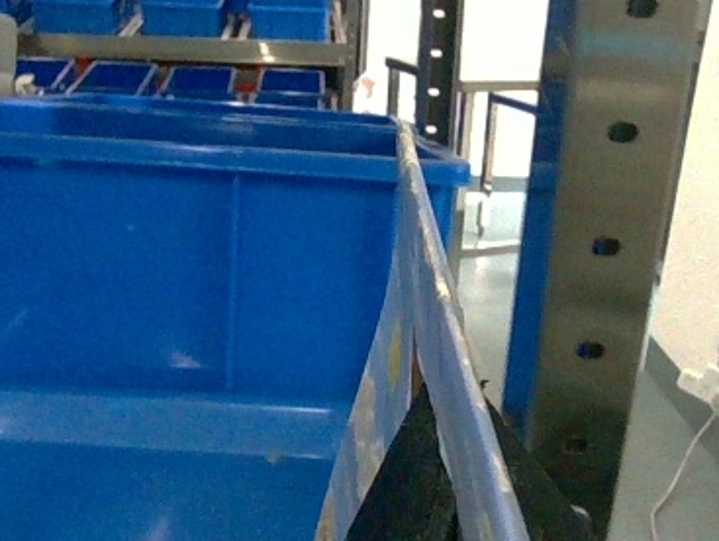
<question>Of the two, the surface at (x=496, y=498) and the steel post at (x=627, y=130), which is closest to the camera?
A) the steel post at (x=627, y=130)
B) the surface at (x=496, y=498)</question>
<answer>B</answer>
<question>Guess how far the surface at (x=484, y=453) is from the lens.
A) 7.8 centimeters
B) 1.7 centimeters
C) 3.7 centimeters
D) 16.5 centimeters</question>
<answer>A</answer>
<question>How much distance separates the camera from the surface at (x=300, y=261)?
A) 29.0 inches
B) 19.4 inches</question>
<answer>B</answer>
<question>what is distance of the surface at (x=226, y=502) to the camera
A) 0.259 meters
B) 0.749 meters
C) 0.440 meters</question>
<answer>C</answer>
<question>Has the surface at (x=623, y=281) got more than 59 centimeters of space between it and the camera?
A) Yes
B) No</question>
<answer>B</answer>
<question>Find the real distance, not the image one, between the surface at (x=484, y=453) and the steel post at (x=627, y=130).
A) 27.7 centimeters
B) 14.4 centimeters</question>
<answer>A</answer>
